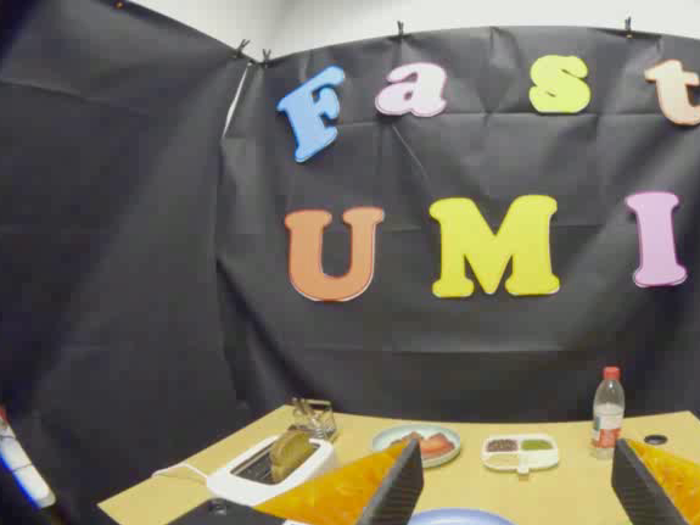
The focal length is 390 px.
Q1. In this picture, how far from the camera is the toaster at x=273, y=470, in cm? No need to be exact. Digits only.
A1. 42

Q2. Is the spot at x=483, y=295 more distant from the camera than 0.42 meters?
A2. yes

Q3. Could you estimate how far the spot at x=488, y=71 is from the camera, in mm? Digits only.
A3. 1049

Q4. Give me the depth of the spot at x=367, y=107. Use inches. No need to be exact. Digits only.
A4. 47

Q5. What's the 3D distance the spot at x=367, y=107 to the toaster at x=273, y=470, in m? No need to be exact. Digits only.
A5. 1.16

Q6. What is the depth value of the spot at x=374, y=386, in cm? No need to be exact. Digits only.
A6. 111

